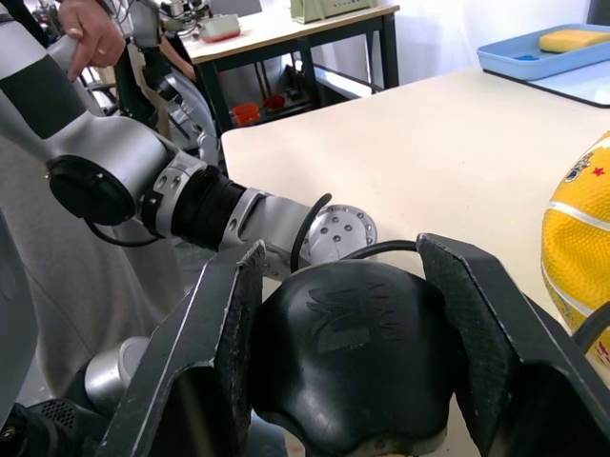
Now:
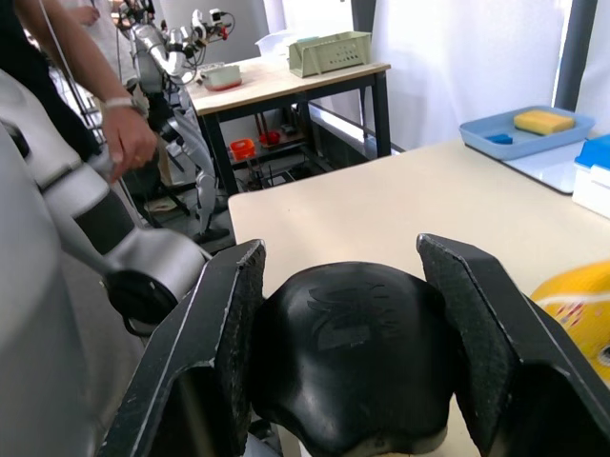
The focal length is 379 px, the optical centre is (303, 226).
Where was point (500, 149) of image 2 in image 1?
[525, 68]
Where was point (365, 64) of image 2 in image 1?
[372, 7]
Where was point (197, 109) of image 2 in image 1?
[193, 57]
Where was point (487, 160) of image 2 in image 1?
[509, 82]
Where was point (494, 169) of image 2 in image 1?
[517, 91]
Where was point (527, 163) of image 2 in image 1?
[555, 81]
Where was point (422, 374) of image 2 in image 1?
on the gripper
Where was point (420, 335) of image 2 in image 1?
on the gripper
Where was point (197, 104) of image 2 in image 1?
[193, 53]
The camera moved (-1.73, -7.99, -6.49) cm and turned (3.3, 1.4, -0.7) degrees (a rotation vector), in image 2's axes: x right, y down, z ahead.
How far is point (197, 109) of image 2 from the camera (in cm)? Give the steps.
Same point in image 1: (193, 57)
Lens distortion: small
Corrected for the turn = (193, 57) rotated by (-3.3, -1.4, 0.7) degrees = (188, 80)
Shift in y = 80 - 109 = -29 px
Pixels from centre = 80 - 226 = -146 px
Depth = (focal length × move down - pixels from centre × move ahead) / shift = (379 × (-7.99) - (-146) × (-6.49)) / (-29) = (-3028.21 - 947.54) / (-29) = -3975.75 / (-29) = 137.1 cm
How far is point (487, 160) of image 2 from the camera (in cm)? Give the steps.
Same point in image 1: (509, 82)
Lens distortion: small
Corrected for the turn = (509, 82) rotated by (-3.3, -1.4, 0.7) degrees = (495, 110)
Shift in y = 110 - 160 = -50 px
Pixels from centre = 110 - 226 = -116 px
Depth = (focal length × move down - pixels from centre × move ahead) / shift = (379 × (-7.99) - (-116) × (-6.49)) / (-50) = (-3028.21 - 752.84) / (-50) = -3781.05 / (-50) = 75.6 cm
